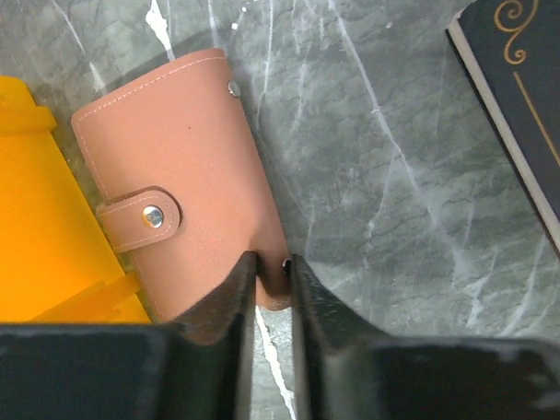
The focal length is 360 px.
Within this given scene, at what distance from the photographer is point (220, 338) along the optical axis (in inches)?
2.65

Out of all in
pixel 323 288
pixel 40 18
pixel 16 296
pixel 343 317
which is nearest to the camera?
pixel 343 317

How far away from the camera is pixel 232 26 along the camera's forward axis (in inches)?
5.60

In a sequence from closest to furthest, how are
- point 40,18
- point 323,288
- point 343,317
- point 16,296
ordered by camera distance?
point 343,317
point 323,288
point 16,296
point 40,18

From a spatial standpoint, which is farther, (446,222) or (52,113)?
(52,113)

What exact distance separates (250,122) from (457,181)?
0.274 feet

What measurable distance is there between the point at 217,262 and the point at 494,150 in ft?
0.371

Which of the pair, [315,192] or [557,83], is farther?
[315,192]

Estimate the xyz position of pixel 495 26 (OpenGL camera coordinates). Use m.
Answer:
(0.061, 0.052, -0.102)

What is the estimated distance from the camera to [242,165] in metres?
0.139

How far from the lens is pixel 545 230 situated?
127mm

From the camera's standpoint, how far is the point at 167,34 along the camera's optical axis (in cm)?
15.1

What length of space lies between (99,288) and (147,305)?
0.102 feet

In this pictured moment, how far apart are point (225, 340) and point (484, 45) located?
10.7 cm

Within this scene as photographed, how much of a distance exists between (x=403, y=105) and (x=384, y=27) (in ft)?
0.092

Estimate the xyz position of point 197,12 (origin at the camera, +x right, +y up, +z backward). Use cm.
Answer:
(-3.3, 8.0, -14.5)

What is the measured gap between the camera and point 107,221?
0.520 ft

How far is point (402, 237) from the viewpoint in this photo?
0.142m

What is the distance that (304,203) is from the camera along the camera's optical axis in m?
0.151

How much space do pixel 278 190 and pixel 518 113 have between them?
0.088 meters

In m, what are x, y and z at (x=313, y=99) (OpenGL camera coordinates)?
(0.013, 0.043, -0.140)

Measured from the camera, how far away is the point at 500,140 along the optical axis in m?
0.125

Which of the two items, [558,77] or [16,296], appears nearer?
[558,77]
